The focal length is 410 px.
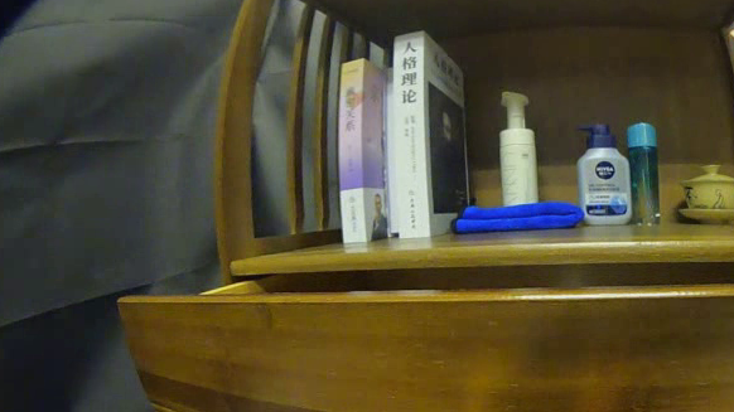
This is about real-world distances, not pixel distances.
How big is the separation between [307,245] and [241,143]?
0.15 metres

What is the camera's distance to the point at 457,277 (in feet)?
0.91

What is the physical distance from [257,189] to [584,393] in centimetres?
92.6

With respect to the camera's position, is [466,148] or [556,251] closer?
[556,251]

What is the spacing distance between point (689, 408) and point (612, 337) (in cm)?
4.9

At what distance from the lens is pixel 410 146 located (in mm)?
427

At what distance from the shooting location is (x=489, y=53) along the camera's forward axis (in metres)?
0.61

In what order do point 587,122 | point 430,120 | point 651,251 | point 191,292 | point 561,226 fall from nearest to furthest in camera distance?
point 651,251 → point 561,226 → point 430,120 → point 587,122 → point 191,292

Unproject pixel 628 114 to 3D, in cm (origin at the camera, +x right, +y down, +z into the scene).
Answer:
(34.9, -17.4, 49.8)

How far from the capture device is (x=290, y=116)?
0.47m

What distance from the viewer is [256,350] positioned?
0.20 m

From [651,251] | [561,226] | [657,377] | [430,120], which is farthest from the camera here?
[430,120]

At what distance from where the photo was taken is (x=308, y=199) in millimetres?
502

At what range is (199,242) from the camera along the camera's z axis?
89.5 centimetres

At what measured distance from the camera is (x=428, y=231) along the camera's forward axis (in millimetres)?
415

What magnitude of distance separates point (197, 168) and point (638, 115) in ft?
2.94

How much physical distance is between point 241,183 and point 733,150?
0.61 metres

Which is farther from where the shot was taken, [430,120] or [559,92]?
[559,92]

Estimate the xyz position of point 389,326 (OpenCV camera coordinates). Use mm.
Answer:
(8, 56, 164)

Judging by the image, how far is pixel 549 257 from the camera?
22.6 centimetres

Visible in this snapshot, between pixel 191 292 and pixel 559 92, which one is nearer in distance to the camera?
pixel 559 92

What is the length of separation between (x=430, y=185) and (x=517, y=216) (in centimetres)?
9.8

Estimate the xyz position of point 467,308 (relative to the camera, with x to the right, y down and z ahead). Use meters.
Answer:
(0.037, 0.044, 0.148)
